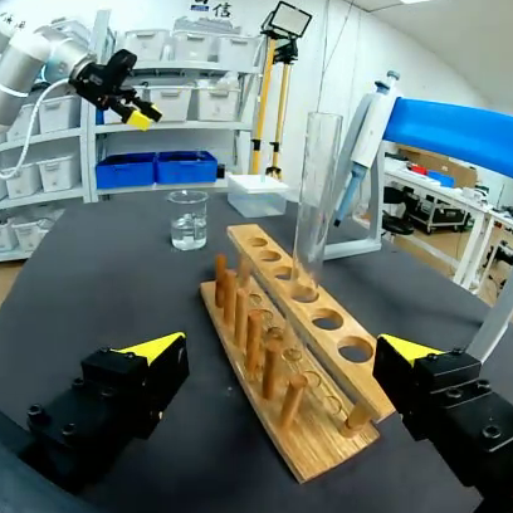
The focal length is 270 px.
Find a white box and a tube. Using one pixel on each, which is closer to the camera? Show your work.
White box: at (218, 104), depth ≈ 153.2 cm
Tube: at (323, 127), depth ≈ 13.9 cm
Depths: 13.9 < 153.2
Closer to the camera: tube
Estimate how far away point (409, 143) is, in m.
0.286
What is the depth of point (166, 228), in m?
0.474
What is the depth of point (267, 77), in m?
1.511
